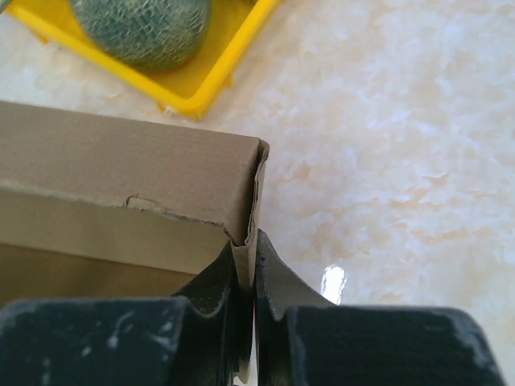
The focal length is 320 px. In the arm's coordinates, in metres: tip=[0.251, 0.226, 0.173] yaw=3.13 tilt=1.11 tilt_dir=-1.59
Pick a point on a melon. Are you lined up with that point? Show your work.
Melon: pixel (153, 35)
Spot straight below the gripper: (250, 255)
Offset right in the picture ≈ -0.079 m
Offset up in the picture ≈ 0.169 m
Picture right, in the arm's axes = (cos(yaw), sin(yaw)) = (cos(3.13), sin(3.13)) = (-1.000, 0.012)
Picture up, in the arm's axes = (-sin(yaw), cos(yaw)) = (-0.012, -1.000)
Move = offset right * picture right + offset up * picture up = -0.079 * (-1.000, 0.012) + 0.169 * (-0.012, -1.000) = (0.077, -0.170) m
New position = tip + move = (0.251, 0.226) + (0.077, -0.170) = (0.328, 0.056) m
Distance to move = sqrt(0.077^2 + (-0.170)^2) = 0.187 m
Lined up (within 0.02 m)? 0.187 >= 0.02, so no
